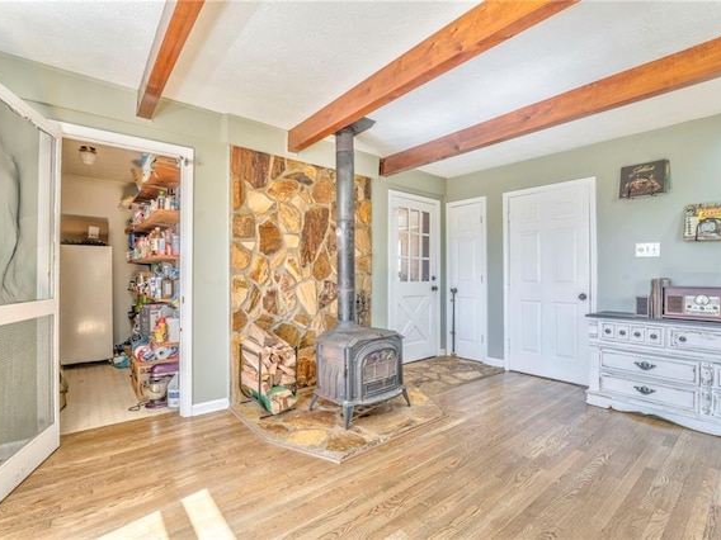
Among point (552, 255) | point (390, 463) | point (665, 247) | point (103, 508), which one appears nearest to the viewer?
point (103, 508)

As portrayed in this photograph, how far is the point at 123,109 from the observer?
2739 millimetres

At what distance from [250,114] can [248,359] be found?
2.13 meters

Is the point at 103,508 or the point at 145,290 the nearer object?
the point at 103,508

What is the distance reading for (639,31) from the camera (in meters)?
1.99

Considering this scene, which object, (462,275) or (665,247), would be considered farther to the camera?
(462,275)

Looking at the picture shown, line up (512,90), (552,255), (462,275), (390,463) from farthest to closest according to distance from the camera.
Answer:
(462,275) → (552,255) → (512,90) → (390,463)

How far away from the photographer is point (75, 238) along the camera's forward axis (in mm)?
4762

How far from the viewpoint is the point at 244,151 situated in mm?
3297

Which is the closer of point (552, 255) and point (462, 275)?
point (552, 255)

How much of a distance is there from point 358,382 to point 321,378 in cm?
40

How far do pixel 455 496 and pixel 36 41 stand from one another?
11.7ft

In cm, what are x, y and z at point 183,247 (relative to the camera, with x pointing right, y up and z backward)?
(-148, 19, -305)

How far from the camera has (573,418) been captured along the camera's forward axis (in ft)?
9.57

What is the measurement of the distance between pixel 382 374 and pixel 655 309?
2431 mm

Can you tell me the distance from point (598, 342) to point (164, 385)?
12.9 ft

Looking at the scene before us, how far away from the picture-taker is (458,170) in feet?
15.6

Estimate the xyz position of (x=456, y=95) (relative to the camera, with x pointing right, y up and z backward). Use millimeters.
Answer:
(739, 1341, -2756)

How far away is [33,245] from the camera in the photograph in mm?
2296

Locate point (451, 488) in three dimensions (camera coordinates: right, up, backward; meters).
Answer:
(0.51, -1.22, -2.00)

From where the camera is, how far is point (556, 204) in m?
3.98

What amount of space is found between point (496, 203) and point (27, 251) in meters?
4.44

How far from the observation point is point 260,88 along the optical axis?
2.70 meters
